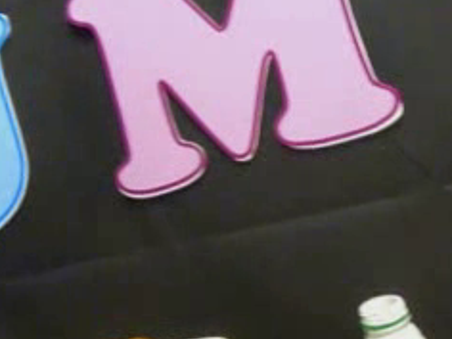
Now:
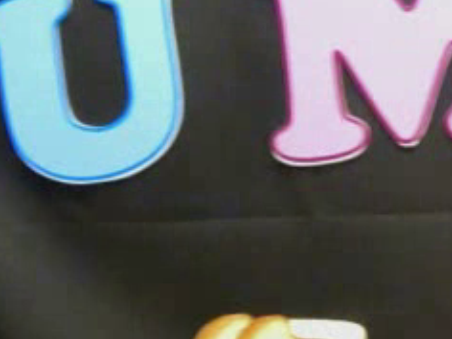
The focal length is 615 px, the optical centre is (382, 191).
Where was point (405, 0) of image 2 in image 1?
[217, 21]
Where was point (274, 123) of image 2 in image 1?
[115, 160]
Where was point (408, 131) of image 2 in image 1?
[241, 146]
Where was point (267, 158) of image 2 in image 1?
[113, 194]
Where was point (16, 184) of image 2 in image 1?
out of view
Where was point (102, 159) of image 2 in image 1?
out of view
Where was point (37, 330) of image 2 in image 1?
out of view
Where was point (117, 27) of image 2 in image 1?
out of view
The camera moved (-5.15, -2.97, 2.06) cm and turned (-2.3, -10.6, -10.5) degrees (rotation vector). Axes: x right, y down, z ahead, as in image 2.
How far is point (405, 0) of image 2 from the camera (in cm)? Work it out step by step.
Same point in image 1: (217, 21)
Lens distortion: too large to triangulate
Depth ≈ 68.7 cm
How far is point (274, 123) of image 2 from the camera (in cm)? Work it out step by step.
Same point in image 1: (115, 160)
Lens distortion: too large to triangulate
Depth ≈ 72.4 cm
